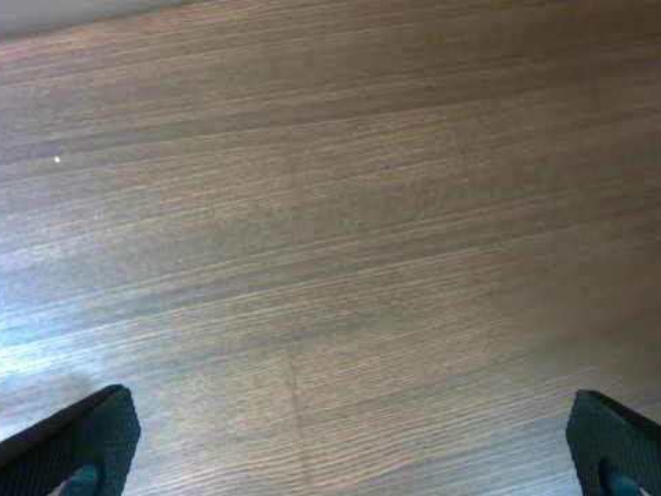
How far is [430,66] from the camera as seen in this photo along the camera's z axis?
364mm

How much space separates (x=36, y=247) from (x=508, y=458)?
37.1cm

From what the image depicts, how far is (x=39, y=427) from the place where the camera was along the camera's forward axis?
74mm

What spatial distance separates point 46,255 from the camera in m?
0.330

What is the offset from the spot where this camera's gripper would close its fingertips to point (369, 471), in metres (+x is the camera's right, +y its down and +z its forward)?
(0.023, 0.121, 0.213)

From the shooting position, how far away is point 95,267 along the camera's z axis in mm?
329

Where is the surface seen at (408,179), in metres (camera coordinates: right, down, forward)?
(0.061, -0.053, 0.346)

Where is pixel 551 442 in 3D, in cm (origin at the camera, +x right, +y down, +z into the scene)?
(16.0, 14.1, 31.4)

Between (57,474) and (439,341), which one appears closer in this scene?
(57,474)

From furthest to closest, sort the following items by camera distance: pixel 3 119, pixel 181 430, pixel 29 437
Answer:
pixel 3 119, pixel 181 430, pixel 29 437

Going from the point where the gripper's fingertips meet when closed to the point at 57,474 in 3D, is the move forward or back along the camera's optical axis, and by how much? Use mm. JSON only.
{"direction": "back", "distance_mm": 22}

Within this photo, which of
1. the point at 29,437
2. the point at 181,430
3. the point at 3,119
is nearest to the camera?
the point at 29,437

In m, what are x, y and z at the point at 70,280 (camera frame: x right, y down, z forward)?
(-0.184, 0.023, 0.327)

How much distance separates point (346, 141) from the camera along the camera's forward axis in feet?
1.151

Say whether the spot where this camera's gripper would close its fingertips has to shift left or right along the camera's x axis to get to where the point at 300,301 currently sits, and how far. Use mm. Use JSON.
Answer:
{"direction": "left", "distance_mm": 26}

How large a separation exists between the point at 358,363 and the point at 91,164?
0.247 metres

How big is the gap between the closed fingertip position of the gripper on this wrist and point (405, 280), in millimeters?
243

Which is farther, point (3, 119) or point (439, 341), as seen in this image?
point (3, 119)

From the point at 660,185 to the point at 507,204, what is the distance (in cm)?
13.4

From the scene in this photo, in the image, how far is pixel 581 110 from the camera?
361 millimetres

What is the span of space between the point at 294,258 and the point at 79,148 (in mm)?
182

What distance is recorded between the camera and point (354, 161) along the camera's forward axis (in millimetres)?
348

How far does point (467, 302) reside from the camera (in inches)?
13.01

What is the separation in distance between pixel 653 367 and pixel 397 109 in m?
0.281

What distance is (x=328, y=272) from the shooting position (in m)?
0.332

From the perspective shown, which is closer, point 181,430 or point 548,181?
point 181,430

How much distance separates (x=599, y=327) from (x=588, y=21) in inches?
10.45
